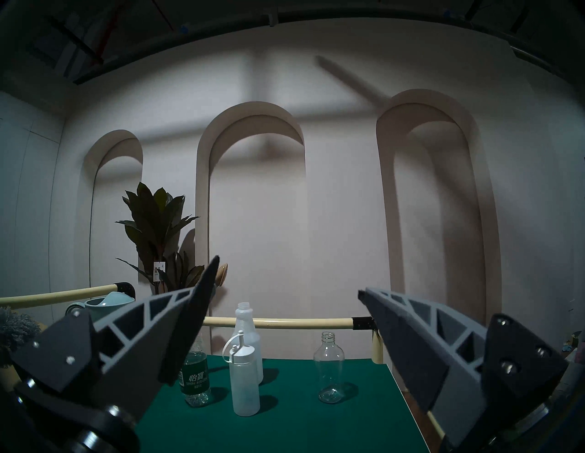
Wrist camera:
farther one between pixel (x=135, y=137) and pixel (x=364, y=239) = Pixel (x=135, y=137)
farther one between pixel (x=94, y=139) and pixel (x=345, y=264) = Pixel (x=94, y=139)
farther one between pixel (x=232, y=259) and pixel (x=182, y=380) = Pixel (x=232, y=259)
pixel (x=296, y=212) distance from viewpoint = 1.7 metres
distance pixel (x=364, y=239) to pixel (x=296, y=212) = 0.5 metres
